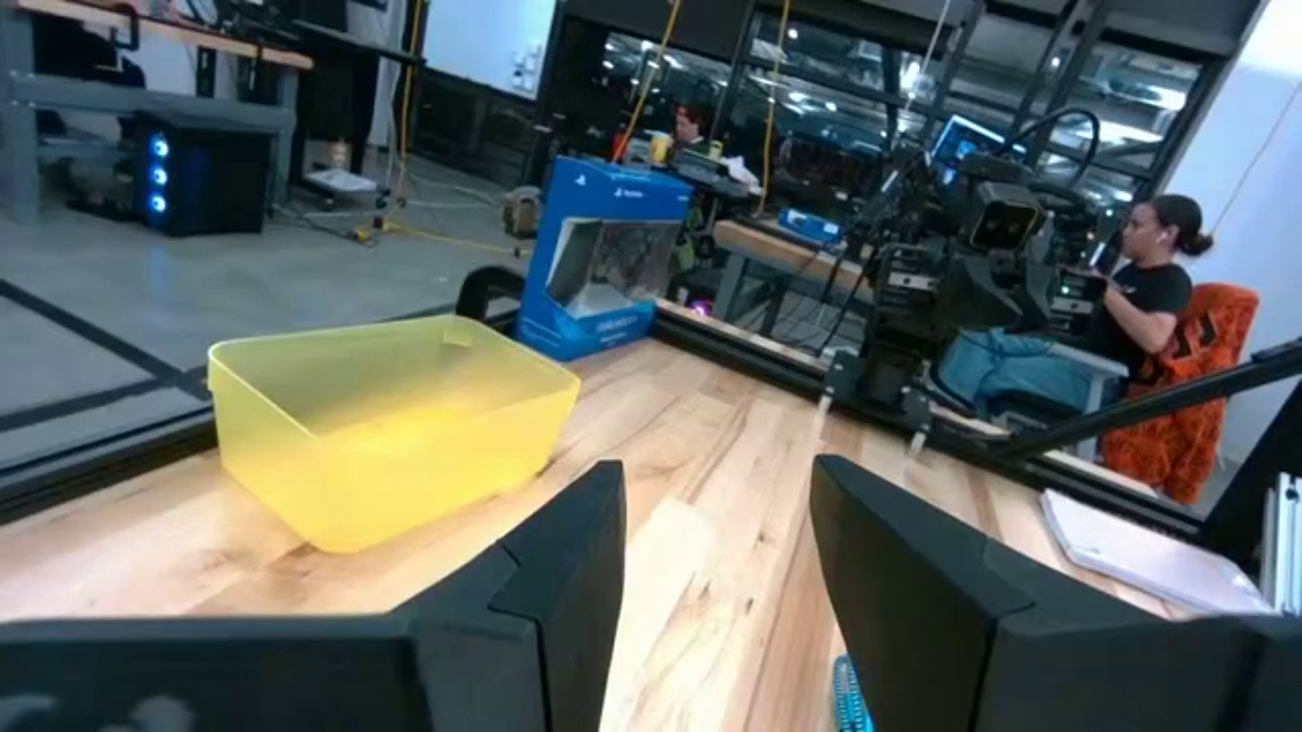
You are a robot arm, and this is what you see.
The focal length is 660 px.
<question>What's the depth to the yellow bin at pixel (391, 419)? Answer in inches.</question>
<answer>Approximately 17.4 inches.</answer>
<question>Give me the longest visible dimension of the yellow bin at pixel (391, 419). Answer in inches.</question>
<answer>Approximately 7.4 inches.</answer>
